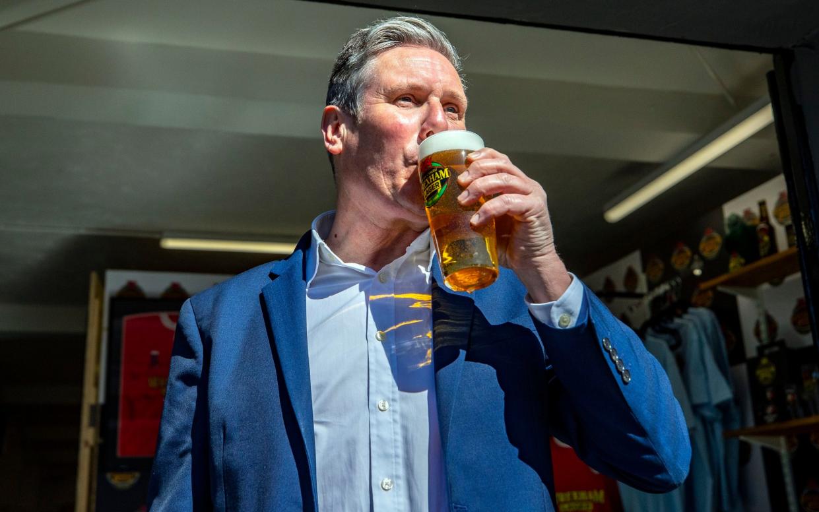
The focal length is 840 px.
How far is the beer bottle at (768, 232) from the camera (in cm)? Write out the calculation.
Opposite edges: (761, 199), (768, 256)
Real size ≈ 34.3 cm
Size in pixels = sqrt((768 - 761)^2 + (256 - 199)^2) = 57 px
Depth = focal length * real size / size in pixels = 840 * 34.3 / 57 = 505.5 cm
